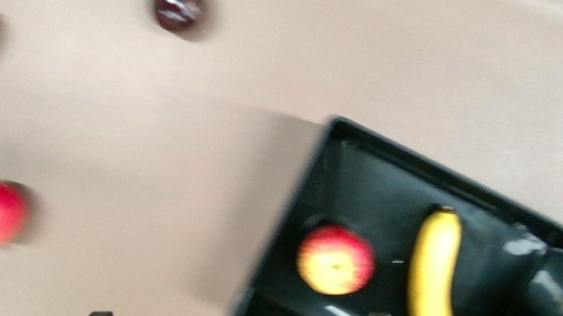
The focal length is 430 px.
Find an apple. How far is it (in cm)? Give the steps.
Position in the image: (334, 260)
Endpoints: (301, 245), (369, 278)
Span in the image = √((369 - 301)² + (278 - 245)²) = 76 px
Real span ≈ 8.0 cm
Distance = focal length · real span / span in the image = 430 · 8.0 / 76 = 45.3 cm
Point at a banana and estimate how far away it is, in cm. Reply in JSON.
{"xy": [435, 252], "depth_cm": 47.8}
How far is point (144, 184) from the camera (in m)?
0.524
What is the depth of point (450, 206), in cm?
50.6
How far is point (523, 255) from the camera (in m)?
0.508
